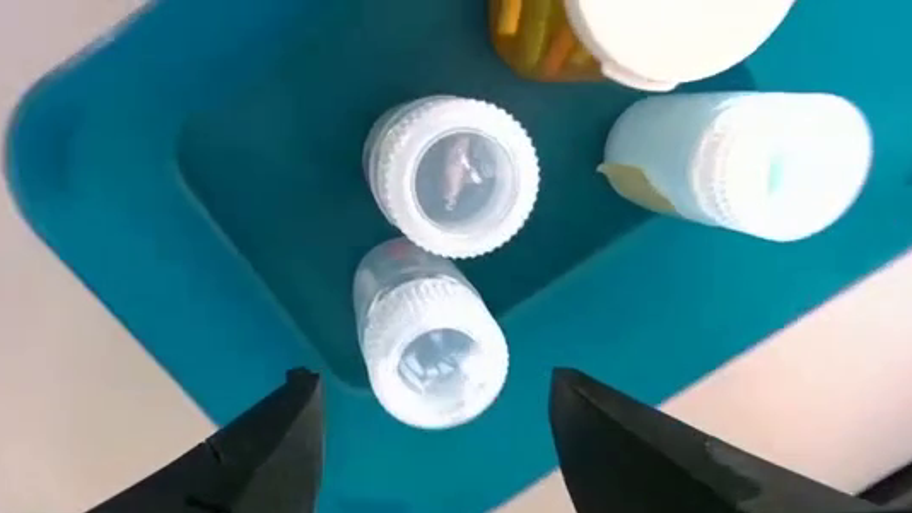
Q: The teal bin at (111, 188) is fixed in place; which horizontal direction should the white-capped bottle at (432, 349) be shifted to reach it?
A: left
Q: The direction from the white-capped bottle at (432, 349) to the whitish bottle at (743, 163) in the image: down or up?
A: up
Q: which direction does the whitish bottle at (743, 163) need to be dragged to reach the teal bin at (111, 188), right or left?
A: left
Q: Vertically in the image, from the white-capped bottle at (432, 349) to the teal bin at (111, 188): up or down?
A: up
